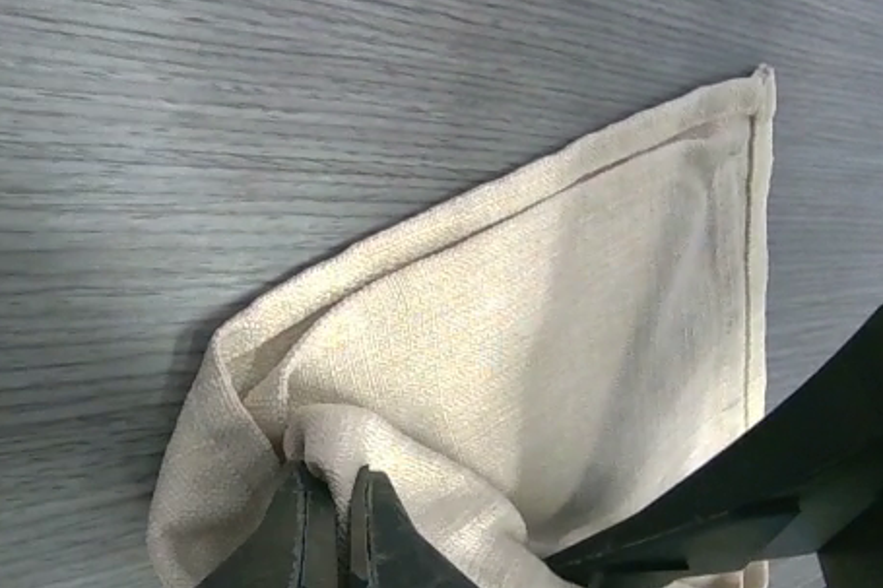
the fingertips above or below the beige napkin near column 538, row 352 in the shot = below
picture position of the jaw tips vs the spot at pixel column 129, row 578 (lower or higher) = higher
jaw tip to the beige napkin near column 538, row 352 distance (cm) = 7.1
